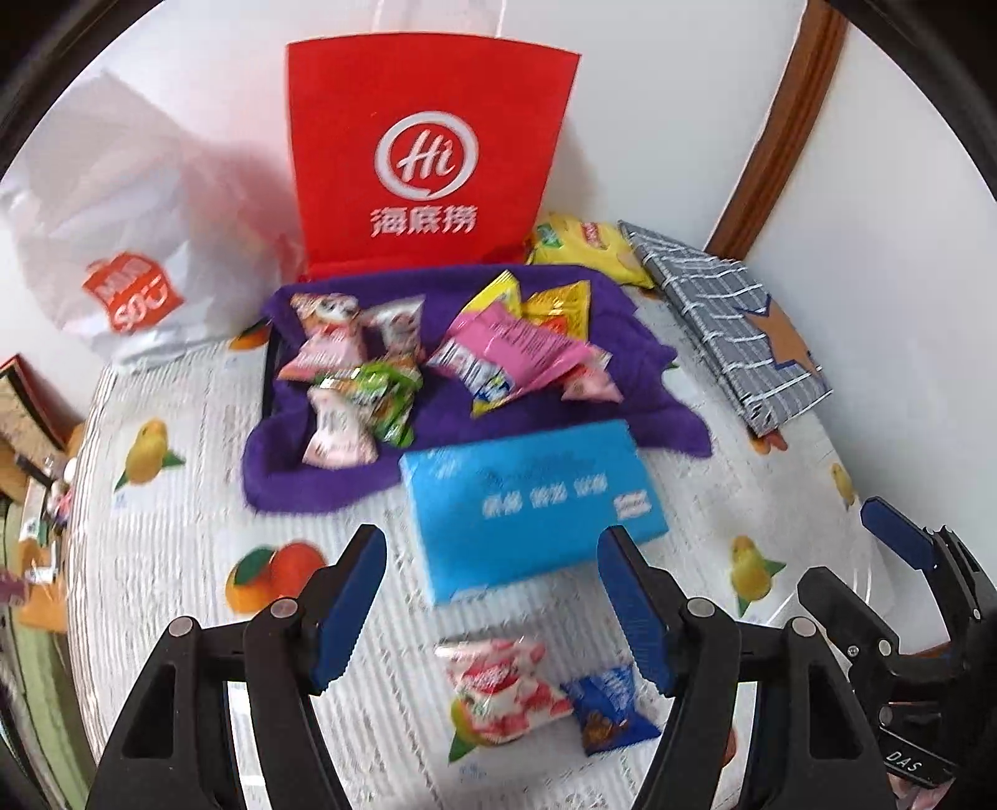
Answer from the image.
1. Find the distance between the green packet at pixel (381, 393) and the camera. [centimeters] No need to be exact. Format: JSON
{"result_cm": 24}
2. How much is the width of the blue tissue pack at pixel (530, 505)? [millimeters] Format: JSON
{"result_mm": 82}
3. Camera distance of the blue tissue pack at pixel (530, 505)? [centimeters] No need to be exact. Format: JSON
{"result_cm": 21}
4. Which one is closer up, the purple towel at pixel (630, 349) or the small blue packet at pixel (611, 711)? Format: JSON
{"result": "small blue packet"}
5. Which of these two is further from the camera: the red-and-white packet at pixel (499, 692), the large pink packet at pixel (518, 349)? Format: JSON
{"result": "large pink packet"}
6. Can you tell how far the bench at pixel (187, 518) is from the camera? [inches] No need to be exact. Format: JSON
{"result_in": 9}
